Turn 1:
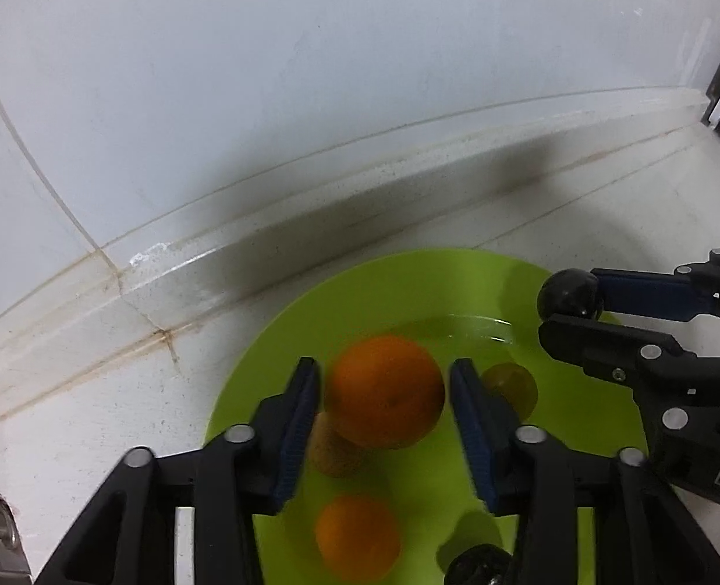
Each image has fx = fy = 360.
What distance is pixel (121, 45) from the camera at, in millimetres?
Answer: 73
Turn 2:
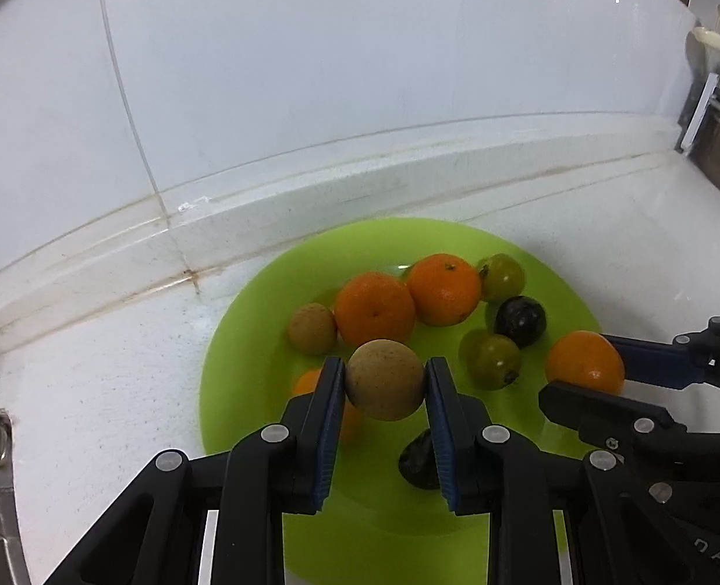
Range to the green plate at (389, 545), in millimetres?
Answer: 123
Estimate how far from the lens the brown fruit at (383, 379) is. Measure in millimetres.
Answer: 104
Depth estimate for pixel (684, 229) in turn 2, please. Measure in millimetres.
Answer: 264
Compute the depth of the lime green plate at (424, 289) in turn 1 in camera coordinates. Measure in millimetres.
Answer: 167
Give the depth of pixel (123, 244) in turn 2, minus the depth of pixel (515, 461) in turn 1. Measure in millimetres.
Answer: 125
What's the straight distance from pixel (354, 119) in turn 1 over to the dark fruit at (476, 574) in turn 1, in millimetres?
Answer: 192
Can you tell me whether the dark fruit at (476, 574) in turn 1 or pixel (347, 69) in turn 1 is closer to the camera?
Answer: dark fruit at (476, 574) in turn 1
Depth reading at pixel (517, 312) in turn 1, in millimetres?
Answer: 162
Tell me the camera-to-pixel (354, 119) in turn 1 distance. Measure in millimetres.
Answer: 145
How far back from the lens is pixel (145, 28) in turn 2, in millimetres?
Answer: 117
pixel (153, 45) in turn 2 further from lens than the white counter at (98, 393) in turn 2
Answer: nope
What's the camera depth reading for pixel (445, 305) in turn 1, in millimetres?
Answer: 166
